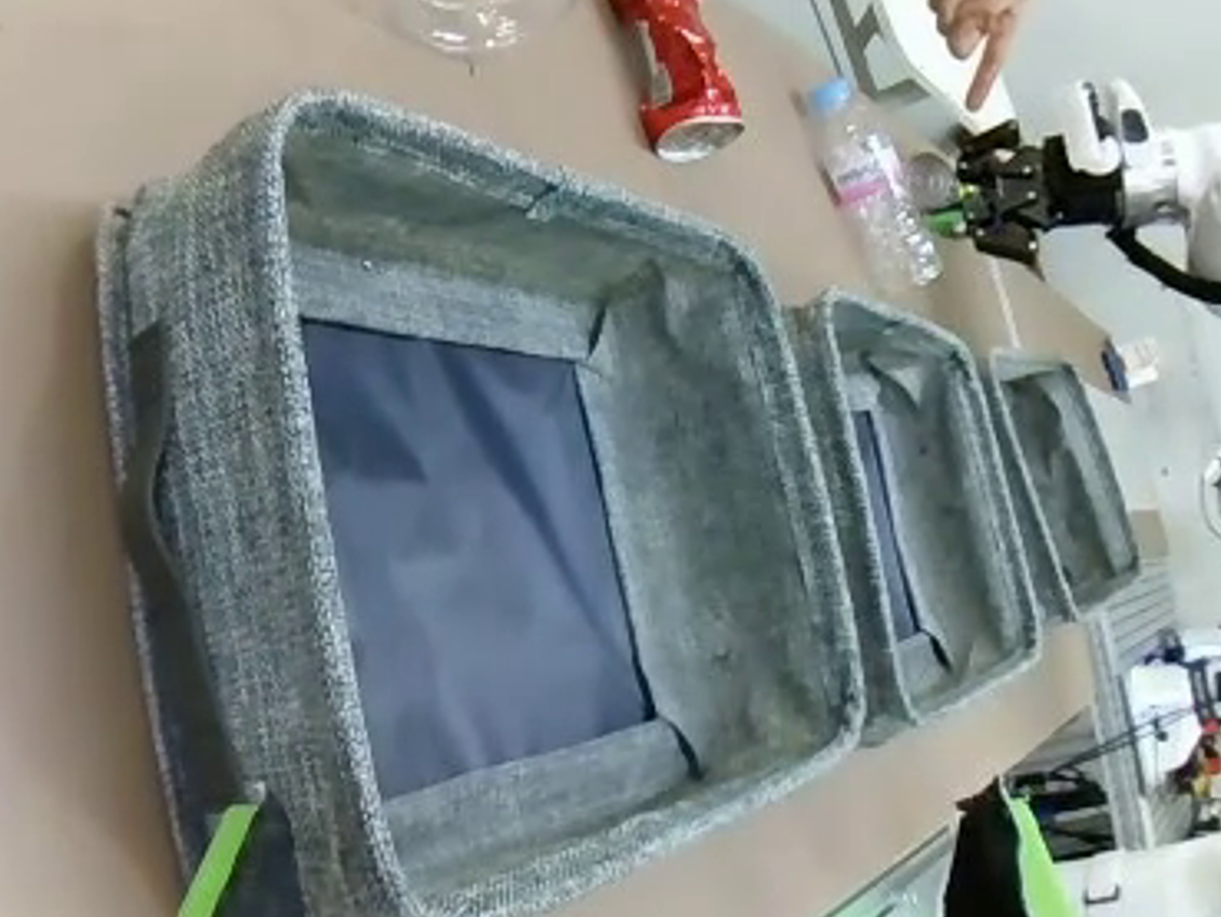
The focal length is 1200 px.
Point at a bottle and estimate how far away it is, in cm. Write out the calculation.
Position in the image: (861, 160)
Opposite edges: (829, 80), (908, 284)
Apparent span = sqrt((908 - 829)^2 + (284 - 80)^2) = 219 px
True span ≈ 16.8 cm
Distance from the camera = focal length * true span / apparent span = 1200 * 16.8 / 219 = 92.1 cm
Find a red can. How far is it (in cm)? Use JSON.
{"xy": [686, 110], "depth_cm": 63.0}
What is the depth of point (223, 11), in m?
0.409
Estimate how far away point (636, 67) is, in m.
0.663
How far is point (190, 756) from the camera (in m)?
0.304
